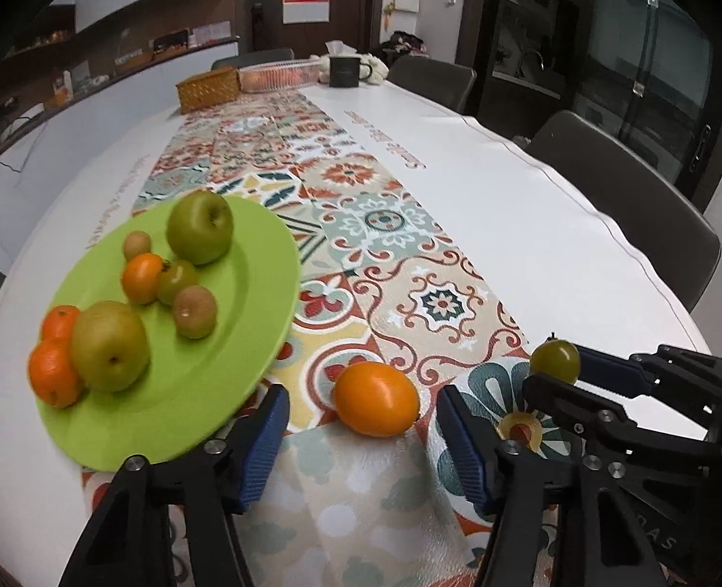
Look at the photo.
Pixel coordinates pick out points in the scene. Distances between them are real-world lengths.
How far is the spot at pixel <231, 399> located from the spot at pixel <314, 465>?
~1.9 in
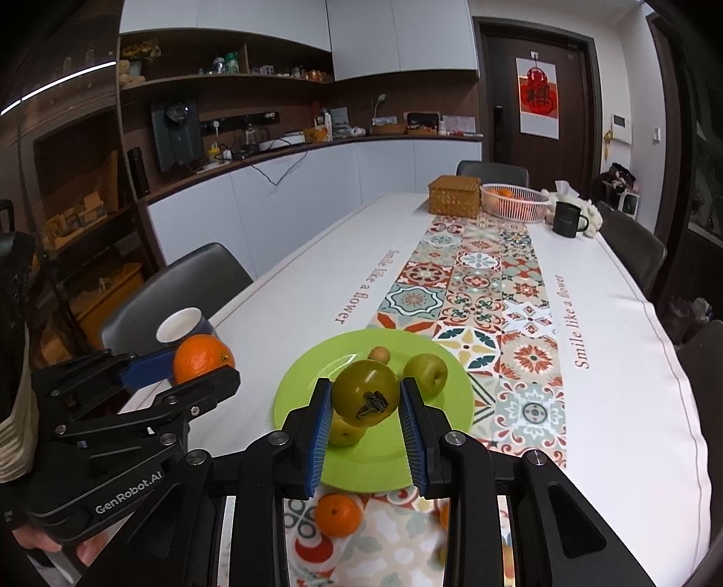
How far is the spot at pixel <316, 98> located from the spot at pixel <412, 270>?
~86.4 in
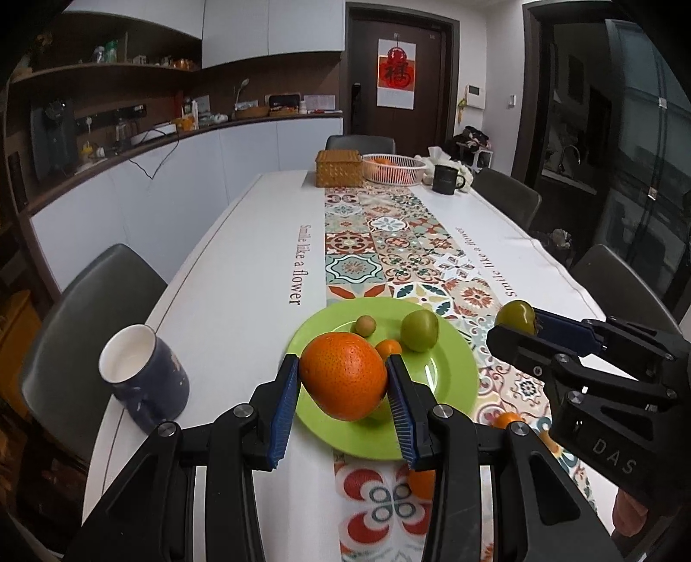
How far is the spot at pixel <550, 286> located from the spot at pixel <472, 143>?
~72.4 in
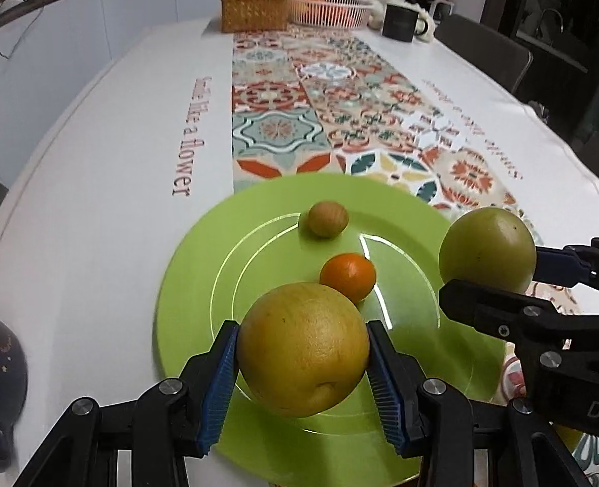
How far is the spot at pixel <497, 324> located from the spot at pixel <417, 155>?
~10.1 in
